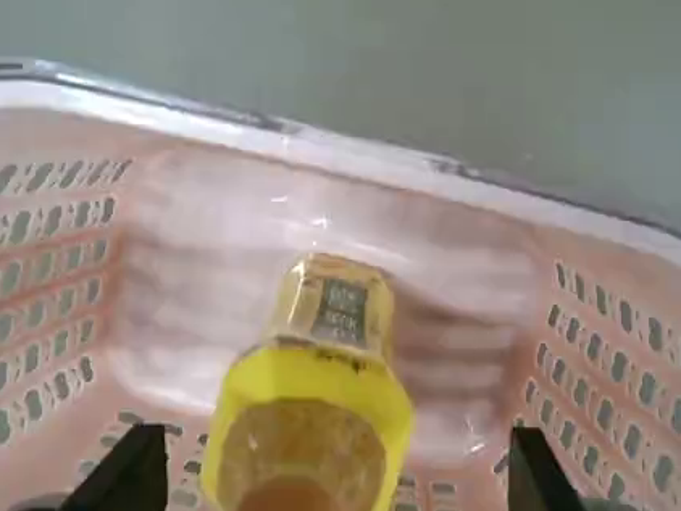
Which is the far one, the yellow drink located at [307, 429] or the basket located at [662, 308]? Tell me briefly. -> The basket is the farther one.
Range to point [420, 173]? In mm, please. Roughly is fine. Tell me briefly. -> 179 millimeters from the camera.
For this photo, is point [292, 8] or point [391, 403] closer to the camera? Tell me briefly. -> Point [391, 403], by the look of it.
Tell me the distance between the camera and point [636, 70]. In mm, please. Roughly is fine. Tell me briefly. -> It's 332 millimeters away.
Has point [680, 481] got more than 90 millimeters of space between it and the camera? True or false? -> True.
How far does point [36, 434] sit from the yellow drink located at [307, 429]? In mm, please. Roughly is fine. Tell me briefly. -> I'd say 182 millimeters.
